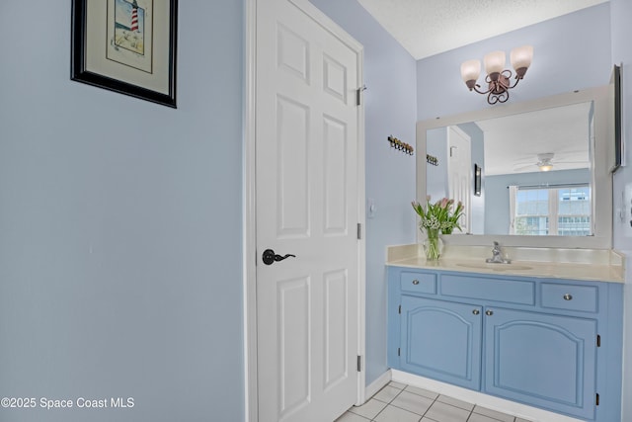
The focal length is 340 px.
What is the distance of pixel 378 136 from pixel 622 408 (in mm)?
1938

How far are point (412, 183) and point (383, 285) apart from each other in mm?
918

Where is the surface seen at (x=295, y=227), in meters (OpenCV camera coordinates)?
(-0.10, 0.08, 1.67)

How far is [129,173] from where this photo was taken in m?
1.03

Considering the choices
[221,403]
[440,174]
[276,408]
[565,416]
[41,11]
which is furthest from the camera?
[440,174]

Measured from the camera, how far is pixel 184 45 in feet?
3.88

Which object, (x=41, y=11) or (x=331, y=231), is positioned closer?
(x=41, y=11)

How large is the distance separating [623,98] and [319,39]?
1.52m

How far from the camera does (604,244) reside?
218 centimetres

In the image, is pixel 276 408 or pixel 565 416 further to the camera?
pixel 565 416

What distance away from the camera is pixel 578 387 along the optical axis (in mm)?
1802

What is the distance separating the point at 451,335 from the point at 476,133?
4.99ft

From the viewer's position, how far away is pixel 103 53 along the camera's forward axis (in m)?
0.97

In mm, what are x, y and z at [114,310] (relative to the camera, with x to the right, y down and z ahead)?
(-582, 287, 993)

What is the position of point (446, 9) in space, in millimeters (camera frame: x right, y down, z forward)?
(845, -1301, 2225)

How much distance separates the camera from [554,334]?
1869 mm

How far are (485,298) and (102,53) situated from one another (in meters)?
2.19

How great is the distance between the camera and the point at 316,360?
5.86 feet

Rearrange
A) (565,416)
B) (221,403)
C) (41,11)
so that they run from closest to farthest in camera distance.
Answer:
(41,11) → (221,403) → (565,416)

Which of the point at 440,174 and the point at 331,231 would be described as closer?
the point at 331,231

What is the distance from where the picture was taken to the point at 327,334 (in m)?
1.86

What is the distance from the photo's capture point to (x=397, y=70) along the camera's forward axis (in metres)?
2.64

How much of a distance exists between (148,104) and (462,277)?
1957 millimetres
